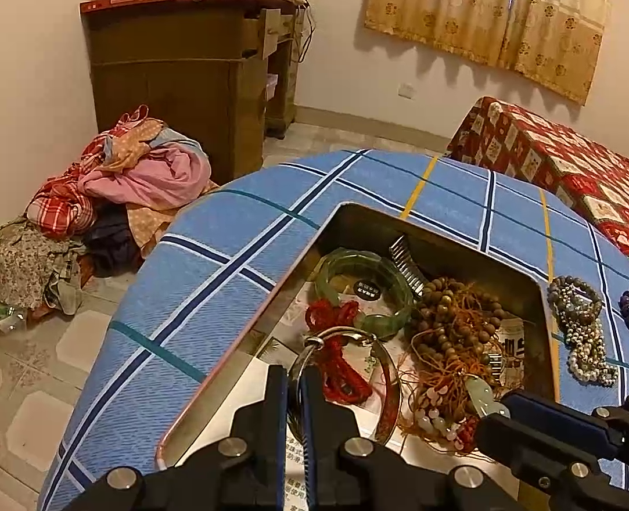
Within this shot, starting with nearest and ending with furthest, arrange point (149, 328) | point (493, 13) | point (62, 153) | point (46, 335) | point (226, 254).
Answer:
point (149, 328) < point (226, 254) < point (46, 335) < point (62, 153) < point (493, 13)

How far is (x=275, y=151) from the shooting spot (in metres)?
1.82

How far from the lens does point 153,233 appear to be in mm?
975

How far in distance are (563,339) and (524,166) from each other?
766 mm

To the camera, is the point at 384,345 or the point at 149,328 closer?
the point at 149,328

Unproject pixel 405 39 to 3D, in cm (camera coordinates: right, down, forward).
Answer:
(55.3, -127.9, 179.2)

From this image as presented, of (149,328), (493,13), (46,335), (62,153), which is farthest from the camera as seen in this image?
(493,13)

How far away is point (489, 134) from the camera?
111.0cm

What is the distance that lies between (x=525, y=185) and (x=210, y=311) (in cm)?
44.3

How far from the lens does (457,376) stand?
0.16 metres

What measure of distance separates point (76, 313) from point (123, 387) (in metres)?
0.94

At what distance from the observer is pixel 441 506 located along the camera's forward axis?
2.34 inches

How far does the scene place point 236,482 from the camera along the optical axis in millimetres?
66

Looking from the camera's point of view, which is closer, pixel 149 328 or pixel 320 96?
pixel 149 328

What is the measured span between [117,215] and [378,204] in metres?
0.89

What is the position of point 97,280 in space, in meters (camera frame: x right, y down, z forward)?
(-0.681, 0.067, 0.977)

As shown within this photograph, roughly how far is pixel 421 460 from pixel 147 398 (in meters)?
0.14

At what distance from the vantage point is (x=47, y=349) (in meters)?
0.76

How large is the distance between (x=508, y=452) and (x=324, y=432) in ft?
0.26

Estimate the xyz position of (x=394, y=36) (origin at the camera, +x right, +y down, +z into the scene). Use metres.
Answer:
(0.489, -1.296, 1.797)

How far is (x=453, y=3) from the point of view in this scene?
1535 mm

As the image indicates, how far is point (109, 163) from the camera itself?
90.4cm

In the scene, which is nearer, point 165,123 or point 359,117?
point 165,123
